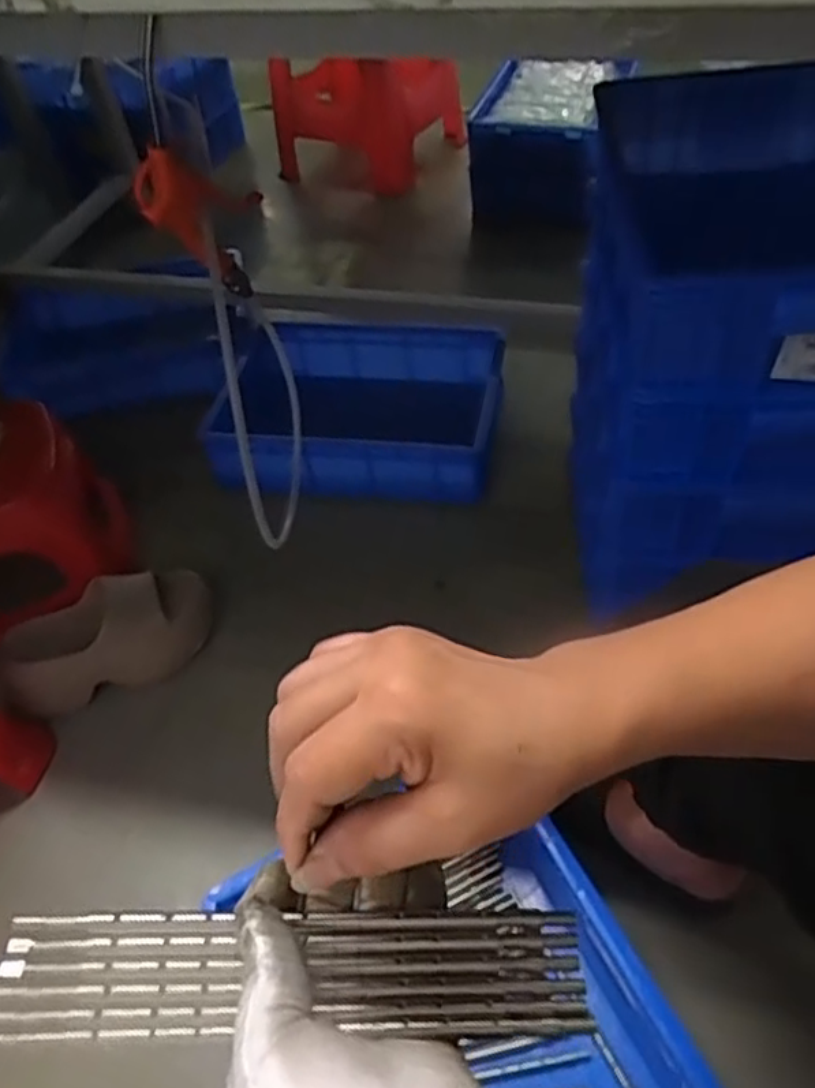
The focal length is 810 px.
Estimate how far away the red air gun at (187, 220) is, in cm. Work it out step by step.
Opposite edges: (150, 149), (247, 295)
Actual span ≈ 15.2 cm
Span in the image = √((247 − 150)² + (295 − 149)²) = 175 px
Distance from the camera = focal length × actual span ÷ span in the image = 810 × 15.2 ÷ 175 = 70.4 cm
